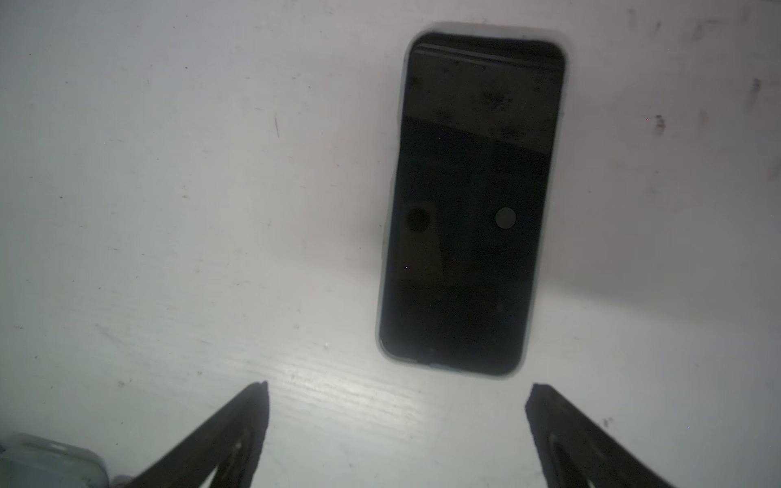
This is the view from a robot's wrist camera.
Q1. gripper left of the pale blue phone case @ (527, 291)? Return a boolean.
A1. true

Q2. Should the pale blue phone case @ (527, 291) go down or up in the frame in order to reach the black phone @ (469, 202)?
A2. up

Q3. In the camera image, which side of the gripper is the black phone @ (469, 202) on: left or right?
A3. right

